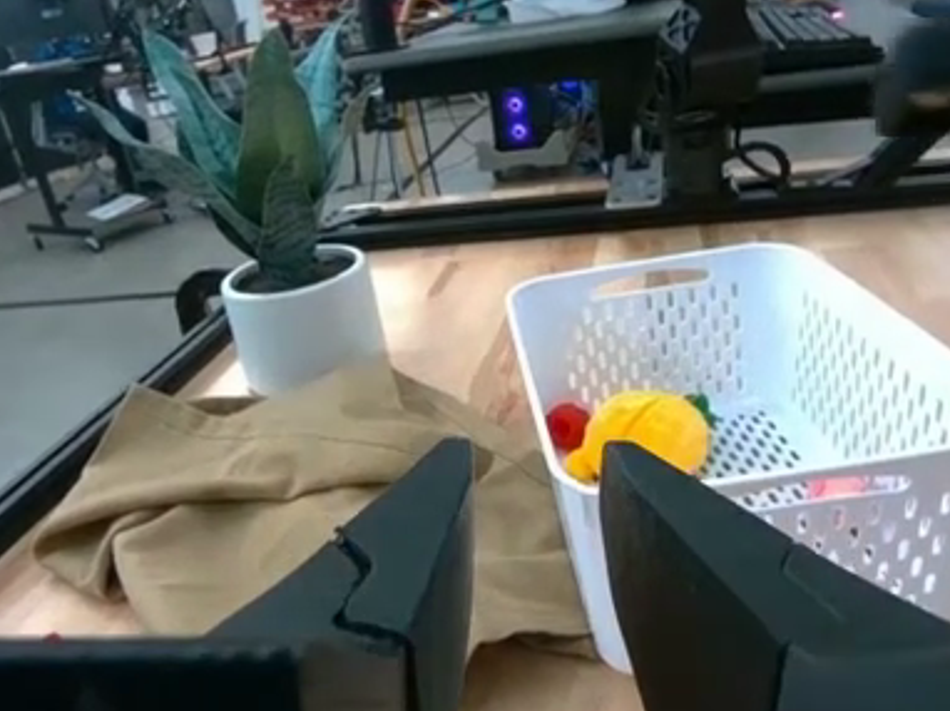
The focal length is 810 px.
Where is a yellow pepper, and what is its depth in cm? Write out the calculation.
Location: (650, 426)
Endpoints: (582, 440), (709, 428)
Apparent size = √((709 − 582)² + (440 − 428)²) = 128 px
Actual size ≈ 5.6 cm
Depth = focal length × actual size / apparent size = 810 × 5.6 / 128 = 35.4 cm
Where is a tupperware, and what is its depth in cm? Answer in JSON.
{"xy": [782, 416], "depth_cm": 41.1}
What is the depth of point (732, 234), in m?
0.674
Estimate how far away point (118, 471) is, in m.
0.410
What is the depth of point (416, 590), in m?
0.065
